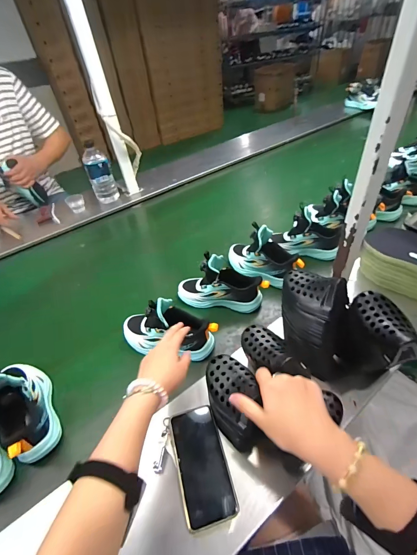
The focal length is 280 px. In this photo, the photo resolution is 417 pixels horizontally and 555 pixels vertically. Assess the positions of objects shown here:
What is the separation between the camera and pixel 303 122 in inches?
64.65

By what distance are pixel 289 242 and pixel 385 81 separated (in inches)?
20.07

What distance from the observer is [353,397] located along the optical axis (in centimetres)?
49.4

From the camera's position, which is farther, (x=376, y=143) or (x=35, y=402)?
(x=35, y=402)

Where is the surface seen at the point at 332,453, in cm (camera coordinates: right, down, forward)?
(13.6, 19.1, 29.2)

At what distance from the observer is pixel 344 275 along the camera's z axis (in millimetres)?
469

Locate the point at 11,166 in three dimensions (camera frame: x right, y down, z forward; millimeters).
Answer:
(-751, -426, 1134)

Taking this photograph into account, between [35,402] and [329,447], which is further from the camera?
[35,402]

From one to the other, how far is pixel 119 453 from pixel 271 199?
3.722 feet

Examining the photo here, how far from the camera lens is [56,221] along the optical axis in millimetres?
1051

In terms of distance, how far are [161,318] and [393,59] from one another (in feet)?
1.60

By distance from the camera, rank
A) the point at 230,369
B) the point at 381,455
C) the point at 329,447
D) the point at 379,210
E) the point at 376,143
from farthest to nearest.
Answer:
the point at 379,210 → the point at 381,455 → the point at 230,369 → the point at 376,143 → the point at 329,447

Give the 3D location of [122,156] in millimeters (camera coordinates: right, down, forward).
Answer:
(-310, -443, 1064)

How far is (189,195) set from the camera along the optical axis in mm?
1151

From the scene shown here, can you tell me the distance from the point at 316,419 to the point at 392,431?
0.67 meters

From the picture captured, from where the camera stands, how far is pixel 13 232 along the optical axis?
0.99 metres

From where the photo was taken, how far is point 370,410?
0.80 metres

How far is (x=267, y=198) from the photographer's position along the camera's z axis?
1.23 metres

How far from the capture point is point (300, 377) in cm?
35.4

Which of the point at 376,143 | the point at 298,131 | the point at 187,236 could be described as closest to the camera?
the point at 376,143

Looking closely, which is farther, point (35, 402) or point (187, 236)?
point (187, 236)

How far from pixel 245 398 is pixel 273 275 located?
407 mm

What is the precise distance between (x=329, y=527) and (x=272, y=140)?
5.721 ft
